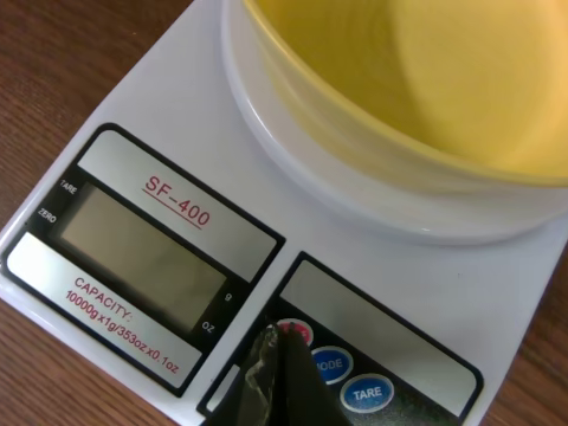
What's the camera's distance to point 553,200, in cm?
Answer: 12 cm
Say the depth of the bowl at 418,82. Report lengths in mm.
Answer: 114 mm
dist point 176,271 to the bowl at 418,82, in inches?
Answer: 4 in
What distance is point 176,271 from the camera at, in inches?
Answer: 5 in
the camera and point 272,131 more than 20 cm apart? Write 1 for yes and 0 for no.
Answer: 0
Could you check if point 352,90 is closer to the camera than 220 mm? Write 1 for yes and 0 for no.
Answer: 1
